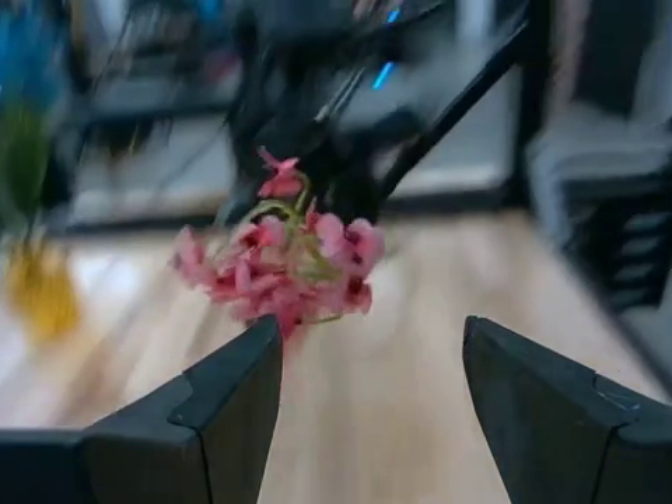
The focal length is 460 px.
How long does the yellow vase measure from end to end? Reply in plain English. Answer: It's about 10.9 cm long.
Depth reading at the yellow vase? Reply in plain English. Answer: About 47.7 cm from the camera.
